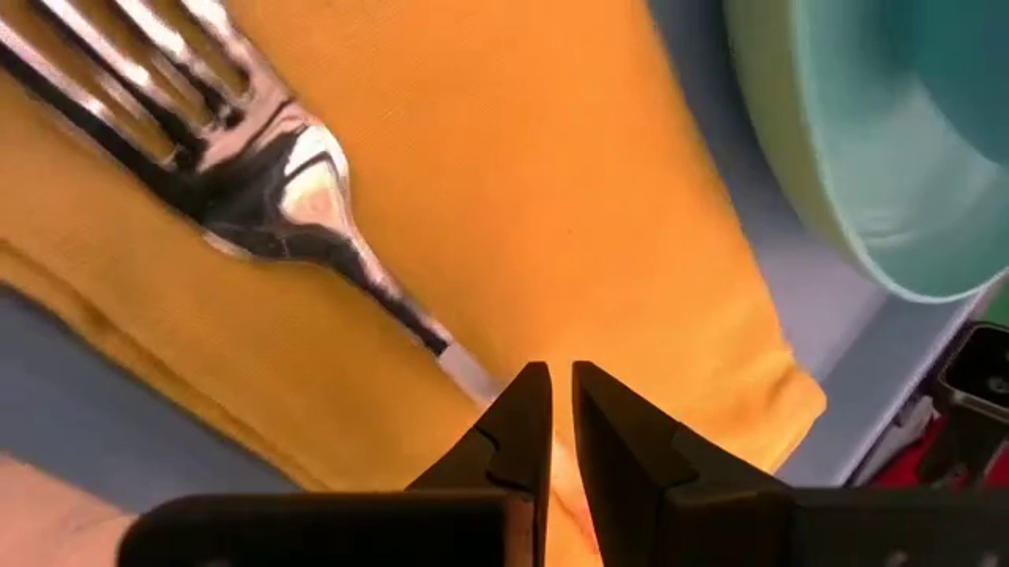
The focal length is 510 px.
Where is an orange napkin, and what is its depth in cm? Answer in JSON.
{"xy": [544, 207], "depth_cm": 11.3}
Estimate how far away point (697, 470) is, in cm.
6.2
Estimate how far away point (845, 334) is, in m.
0.216
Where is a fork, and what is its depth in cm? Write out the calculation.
Location: (254, 174)
Endpoints: (214, 247), (320, 122)
Size in pixels = √((320 − 214)² + (247 − 122)²) = 164 px
True size ≈ 2.7 cm
Distance from the camera = focal length × true size ÷ size in pixels = 510 × 2.7 ÷ 164 = 8.4 cm
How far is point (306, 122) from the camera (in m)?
0.084
